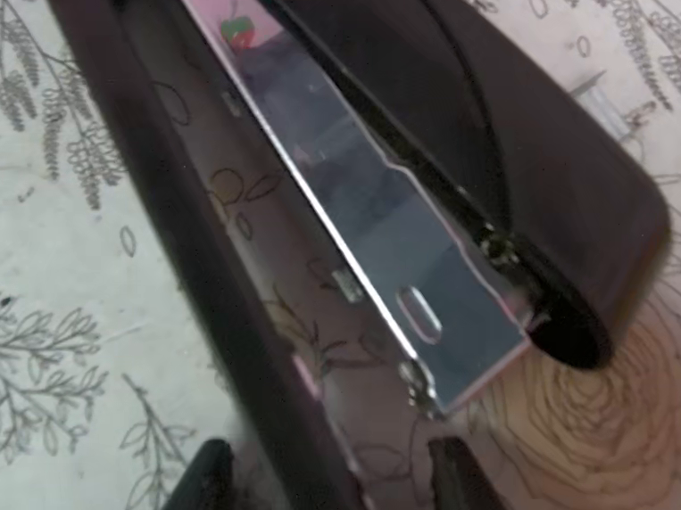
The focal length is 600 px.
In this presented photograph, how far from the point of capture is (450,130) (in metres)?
0.091

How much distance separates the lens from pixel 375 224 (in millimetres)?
92

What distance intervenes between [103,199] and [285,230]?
3.5 centimetres

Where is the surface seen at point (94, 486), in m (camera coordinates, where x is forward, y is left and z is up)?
(0.107, 0.041, -0.034)

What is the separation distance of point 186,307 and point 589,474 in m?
0.074

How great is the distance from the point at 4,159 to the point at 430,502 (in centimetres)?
9.7

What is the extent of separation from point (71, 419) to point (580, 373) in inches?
3.49

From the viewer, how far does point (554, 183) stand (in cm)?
9.0

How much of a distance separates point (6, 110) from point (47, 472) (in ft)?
0.207

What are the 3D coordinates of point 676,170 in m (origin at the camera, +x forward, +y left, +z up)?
(0.121, -0.067, 0.017)

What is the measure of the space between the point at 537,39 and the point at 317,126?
0.061 meters

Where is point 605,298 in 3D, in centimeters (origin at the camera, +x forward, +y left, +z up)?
(8.9, -3.8, -0.5)

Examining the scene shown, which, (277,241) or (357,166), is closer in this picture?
(357,166)

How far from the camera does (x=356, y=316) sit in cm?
11.3

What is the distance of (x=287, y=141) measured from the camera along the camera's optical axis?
0.306 ft

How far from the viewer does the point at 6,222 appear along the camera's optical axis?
112mm

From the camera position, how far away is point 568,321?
97mm

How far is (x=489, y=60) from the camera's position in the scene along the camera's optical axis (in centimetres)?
9.4

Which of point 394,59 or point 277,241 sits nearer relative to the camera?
point 394,59

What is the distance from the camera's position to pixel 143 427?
0.108 meters
